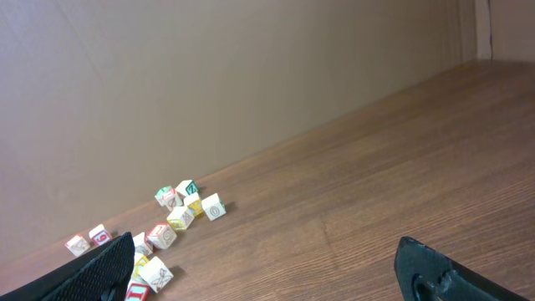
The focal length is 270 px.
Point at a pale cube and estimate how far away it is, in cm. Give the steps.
Position in the image: (180, 217)
Edge pixels: (173, 228), (188, 208)
Size in the image = √((188 - 173)² + (228 - 208)²) = 25 px
Physical size ≈ 4.4 cm
Depth = focal length × physical size / size in the image = 270 × 4.4 / 25 = 47.5 cm
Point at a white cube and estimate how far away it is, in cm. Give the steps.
Position in the image: (155, 272)
Edge pixels: (147, 264), (165, 284)
Size in the image = √((165 - 147)² + (284 - 264)²) = 27 px
Physical size ≈ 3.7 cm
Depth = focal length × physical size / size in the image = 270 × 3.7 / 27 = 37.0 cm
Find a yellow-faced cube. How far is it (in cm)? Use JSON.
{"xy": [192, 201], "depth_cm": 49.6}
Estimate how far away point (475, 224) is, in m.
0.27
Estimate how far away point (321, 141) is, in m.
0.56
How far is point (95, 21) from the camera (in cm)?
50.8
